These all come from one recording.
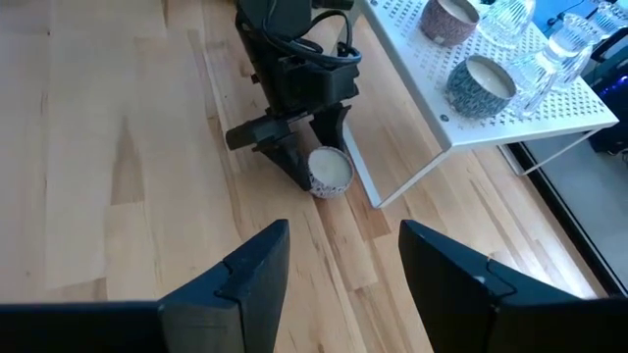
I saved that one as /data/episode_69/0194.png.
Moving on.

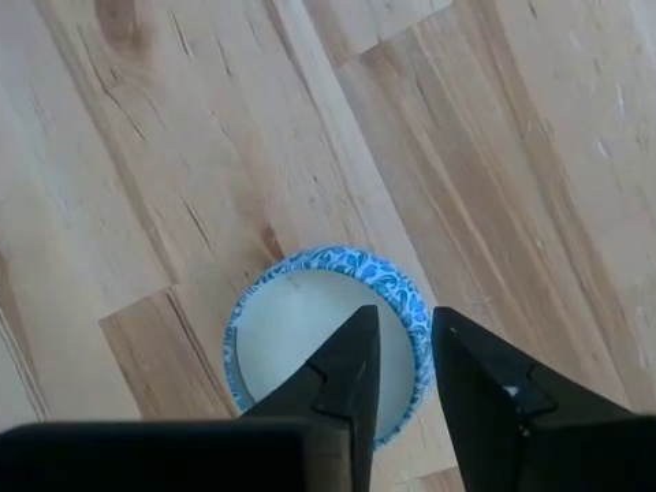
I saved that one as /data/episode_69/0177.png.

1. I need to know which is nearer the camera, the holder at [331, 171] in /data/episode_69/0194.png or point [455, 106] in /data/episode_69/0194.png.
Point [455, 106] in /data/episode_69/0194.png
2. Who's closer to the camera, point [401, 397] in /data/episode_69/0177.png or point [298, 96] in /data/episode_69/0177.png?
Point [401, 397] in /data/episode_69/0177.png
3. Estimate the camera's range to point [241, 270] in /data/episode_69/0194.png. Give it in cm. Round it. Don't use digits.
Seven centimetres
